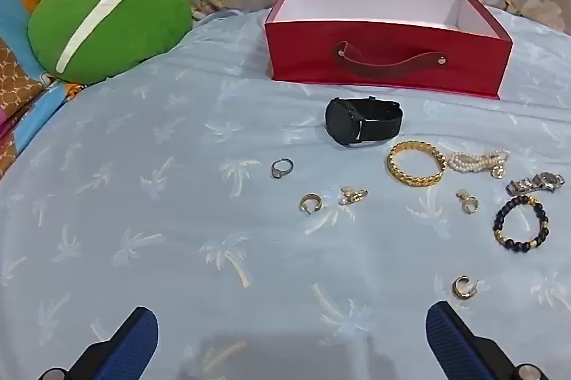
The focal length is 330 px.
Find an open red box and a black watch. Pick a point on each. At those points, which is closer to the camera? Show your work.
Open red box: pixel (388, 48), depth ≈ 35.8 cm
Black watch: pixel (362, 120), depth ≈ 29.7 cm
Comparison: 29.7 < 35.8
Closer to the camera: black watch
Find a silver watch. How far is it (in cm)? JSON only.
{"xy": [535, 182], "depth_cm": 26.4}
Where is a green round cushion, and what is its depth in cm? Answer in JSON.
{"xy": [108, 19], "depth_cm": 49.6}
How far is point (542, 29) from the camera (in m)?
0.477
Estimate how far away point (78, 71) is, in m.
0.503
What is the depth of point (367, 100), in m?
0.333
